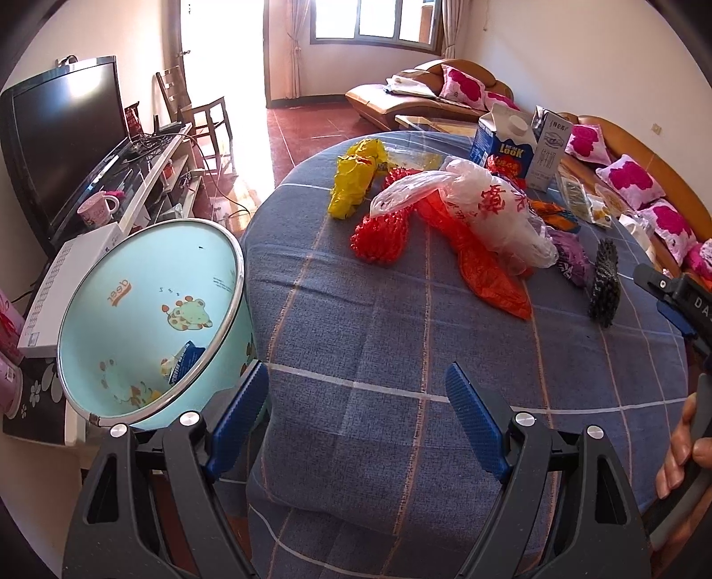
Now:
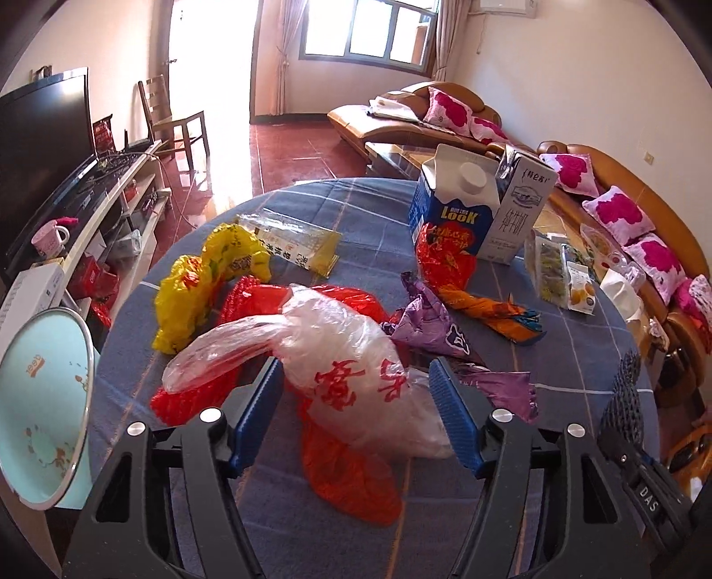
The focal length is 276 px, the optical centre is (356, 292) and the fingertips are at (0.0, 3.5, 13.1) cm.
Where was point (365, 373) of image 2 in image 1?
[507, 191]
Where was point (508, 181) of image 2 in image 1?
[541, 128]
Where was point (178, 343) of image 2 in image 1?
[357, 204]
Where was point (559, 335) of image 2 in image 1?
[590, 236]
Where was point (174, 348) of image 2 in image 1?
[352, 208]
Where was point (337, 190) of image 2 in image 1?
[414, 137]
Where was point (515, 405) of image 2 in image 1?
[575, 251]
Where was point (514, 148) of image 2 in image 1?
[542, 107]
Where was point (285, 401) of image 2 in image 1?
[435, 245]
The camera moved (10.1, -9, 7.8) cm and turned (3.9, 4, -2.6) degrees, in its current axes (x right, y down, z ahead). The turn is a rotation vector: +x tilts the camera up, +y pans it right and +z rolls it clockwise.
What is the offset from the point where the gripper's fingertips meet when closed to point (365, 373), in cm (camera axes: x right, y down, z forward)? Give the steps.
Same point in image 1: (507, 191)
Lens distortion: too large to triangulate
Estimated depth ≈ 10.7 cm
Right of the camera = (x − centre x) × depth / focal length = (365 − 356) × 10.7 / 276 = 0.3 cm
Down from the camera = (y − centre y) × depth / focal length = (373 − 292) × 10.7 / 276 = 3.1 cm
From the fingertips = (right, down, depth) − fingertips = (0.3, 3.1, 10.7) − (0.0, 3.5, 13.1) = (0.3, -0.4, -2.4) cm
Is that point where the fingertips would close? yes
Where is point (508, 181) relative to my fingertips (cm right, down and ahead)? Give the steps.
Same point in image 1: (541, 128)
Lens distortion: too large to triangulate
Estimated depth ≈ 22.5 cm
Right of the camera ≈ 15.0 cm
Down from the camera ≈ -11.0 cm
From the fingertips = (right, down, depth) − fingertips = (15.0, -11.0, 22.5) − (0.0, 3.5, 13.1) = (15.0, -14.5, 9.4) cm
Is that point where the fingertips would close? no
